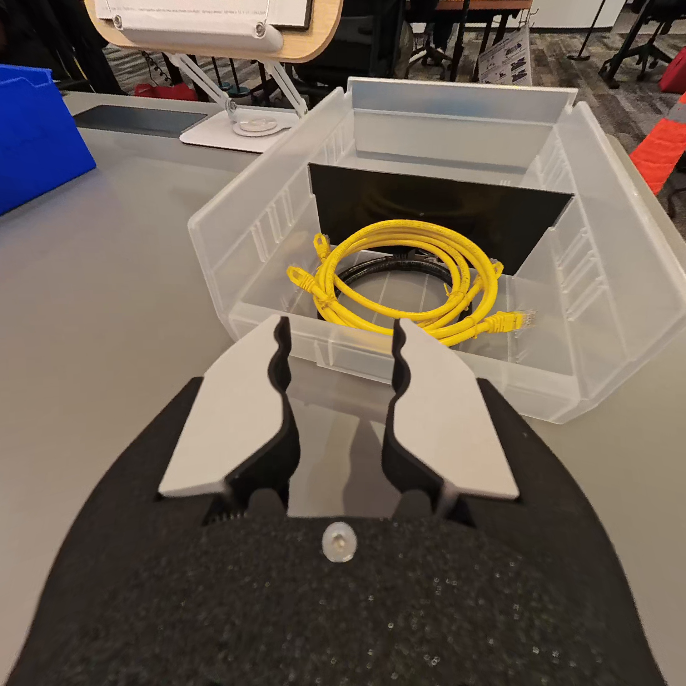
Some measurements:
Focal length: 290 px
What's the as-the-crow-flies distance from the spot at pixel 55,483 to the spot at pixel 7,122? In centimeters, please. No need to be exact. Answer in a sentence. -> The distance is about 41 cm.
Quick one: depth of the spot at pixel 302,235? In centimeters, please. No need to be exact. Tell me briefly. -> Close to 24 cm.
Depth to the spot at pixel 408,210, please. In centimeters, please. No need to be exact. Tell me briefly. -> 24 cm from the camera.
ok so the spot at pixel 541,244 and the spot at pixel 55,483, which one is further away from the camera in this shot
Tell me briefly. -> Farther: the spot at pixel 541,244
Please determine whether the spot at pixel 7,122 is closer to the camera than the spot at pixel 232,495. Answer yes or no. -> no
